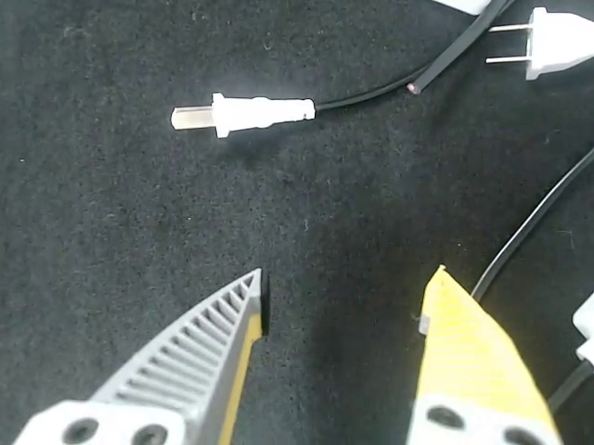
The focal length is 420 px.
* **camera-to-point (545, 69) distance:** 155 millimetres
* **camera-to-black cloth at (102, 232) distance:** 169 millimetres
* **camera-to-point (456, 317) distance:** 105 millimetres
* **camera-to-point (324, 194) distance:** 166 millimetres
